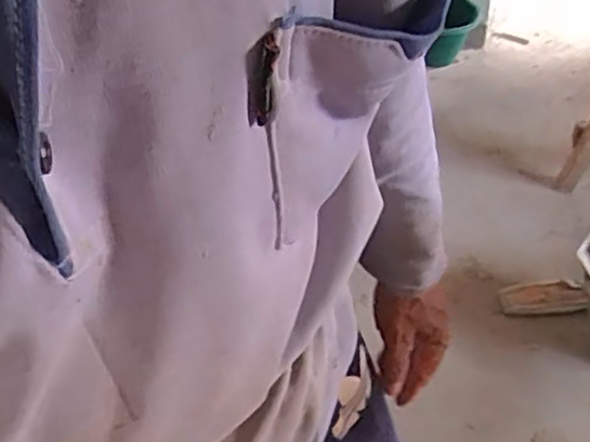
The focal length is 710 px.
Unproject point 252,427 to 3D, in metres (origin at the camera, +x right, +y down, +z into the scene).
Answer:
(-0.019, 0.095, 0.334)

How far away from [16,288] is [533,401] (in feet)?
4.406

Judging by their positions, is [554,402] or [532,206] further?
[532,206]

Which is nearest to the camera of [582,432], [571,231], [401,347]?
[401,347]

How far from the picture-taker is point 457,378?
4.556ft

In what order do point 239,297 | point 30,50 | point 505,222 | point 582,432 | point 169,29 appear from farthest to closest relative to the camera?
point 505,222 > point 582,432 > point 239,297 > point 169,29 > point 30,50

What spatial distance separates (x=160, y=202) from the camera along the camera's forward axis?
21.2 centimetres

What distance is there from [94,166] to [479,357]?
53.09 inches

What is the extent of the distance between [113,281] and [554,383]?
1.371 meters

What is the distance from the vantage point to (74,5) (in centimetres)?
17.3

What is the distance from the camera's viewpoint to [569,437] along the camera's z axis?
1324 millimetres

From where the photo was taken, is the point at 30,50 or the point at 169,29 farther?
the point at 169,29

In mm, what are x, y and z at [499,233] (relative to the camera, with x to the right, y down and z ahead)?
(543, 35, 1843)

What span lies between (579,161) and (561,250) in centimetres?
22.9

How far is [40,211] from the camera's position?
0.624 feet

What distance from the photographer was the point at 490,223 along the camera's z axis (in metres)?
1.887

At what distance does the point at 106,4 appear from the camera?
6.84 inches

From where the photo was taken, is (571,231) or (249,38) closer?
(249,38)

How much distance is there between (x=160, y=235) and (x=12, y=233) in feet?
0.140

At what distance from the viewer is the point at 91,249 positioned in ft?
0.703

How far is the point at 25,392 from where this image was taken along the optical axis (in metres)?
0.227

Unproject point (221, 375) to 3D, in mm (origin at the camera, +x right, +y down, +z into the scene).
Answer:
(-27, 57, 271)

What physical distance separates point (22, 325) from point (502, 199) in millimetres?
1816
